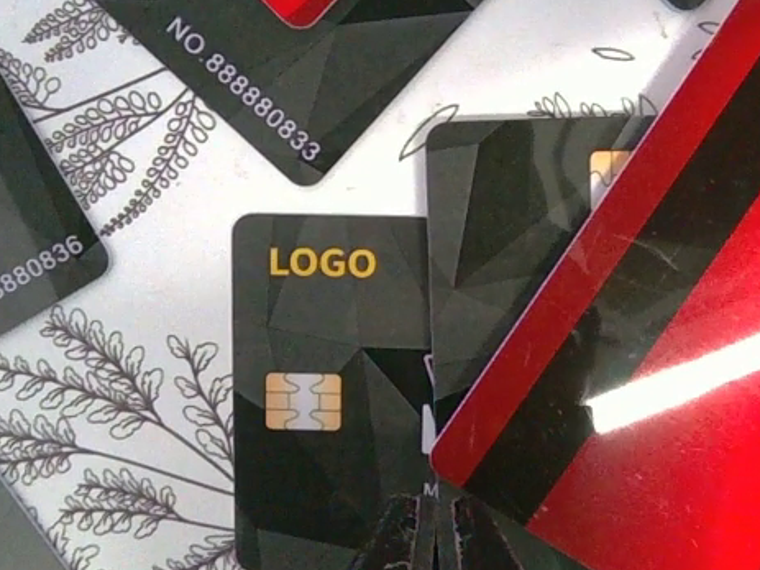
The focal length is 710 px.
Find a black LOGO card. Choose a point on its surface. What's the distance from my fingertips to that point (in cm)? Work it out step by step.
Where the fingertips would meet: at (440, 534), depth ≈ 9.5 cm
Black LOGO card: at (327, 376), depth ≈ 10.3 cm
Forward = object depth - fingertip depth = 10.3 - 9.5 = 0.8 cm
Right of the fingertips ≈ -1.6 cm
Down from the fingertips ≈ -2.0 cm
Total distance = √(forward² + right² + down²) = √(0.8² + (-1.6)² + (-2.0)²) = 2.7 cm
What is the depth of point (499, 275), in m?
0.101
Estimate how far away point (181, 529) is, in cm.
10.6
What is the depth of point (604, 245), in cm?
9.9
